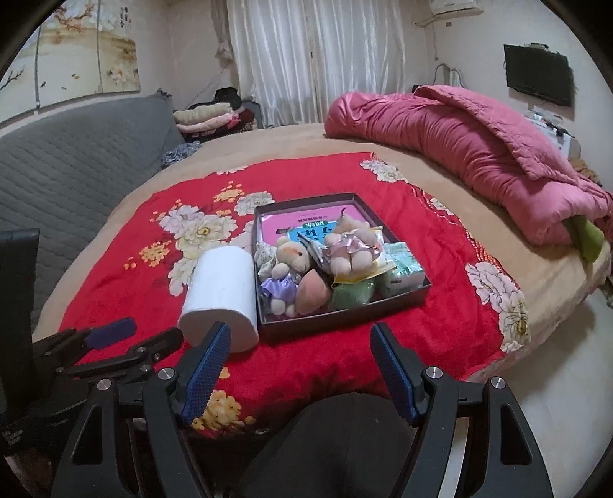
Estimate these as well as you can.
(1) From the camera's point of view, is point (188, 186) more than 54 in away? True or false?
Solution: False.
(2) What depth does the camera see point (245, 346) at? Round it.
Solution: 27 cm.
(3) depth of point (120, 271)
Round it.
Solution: 41 cm.
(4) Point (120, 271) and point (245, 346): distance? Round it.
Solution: 38 cm.
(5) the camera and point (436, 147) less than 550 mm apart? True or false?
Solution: False.
